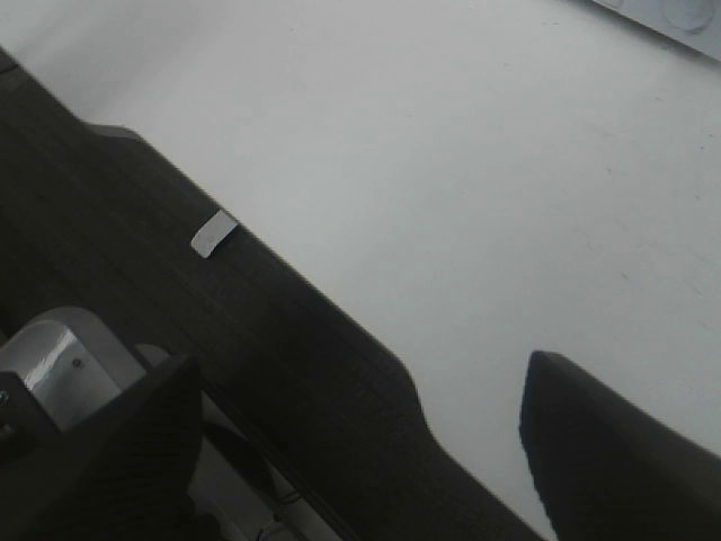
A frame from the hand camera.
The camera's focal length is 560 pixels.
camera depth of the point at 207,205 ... 46.9 cm.
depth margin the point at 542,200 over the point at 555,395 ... 30.1 cm.
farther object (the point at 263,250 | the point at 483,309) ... The point at 263,250.
